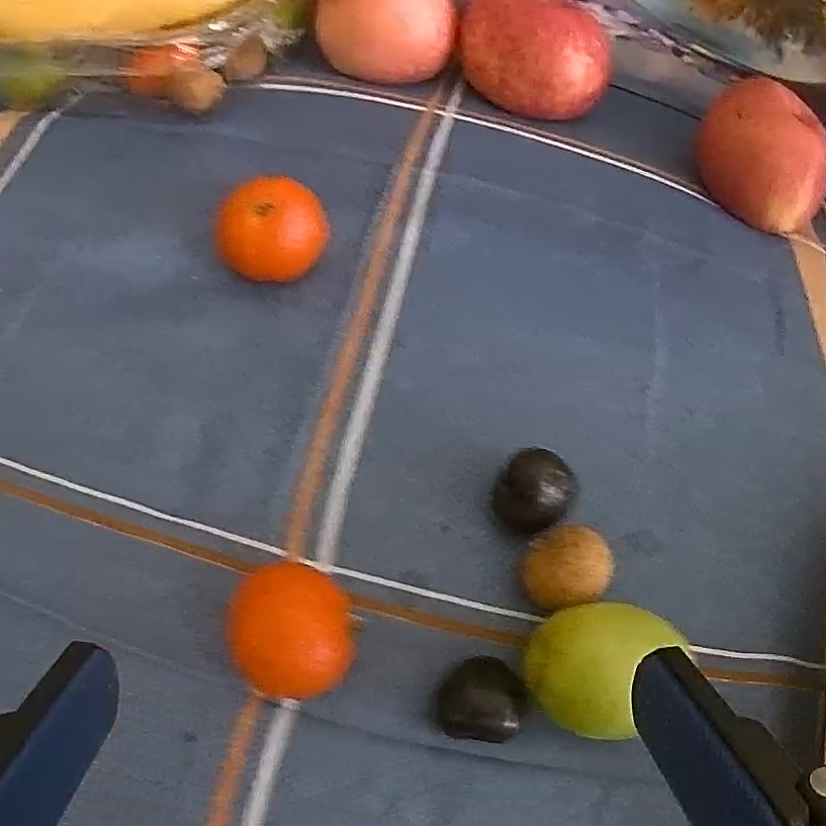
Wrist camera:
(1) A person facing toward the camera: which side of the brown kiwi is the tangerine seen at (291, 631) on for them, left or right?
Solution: Right.
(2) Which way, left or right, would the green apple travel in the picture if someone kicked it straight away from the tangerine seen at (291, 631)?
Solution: Right.
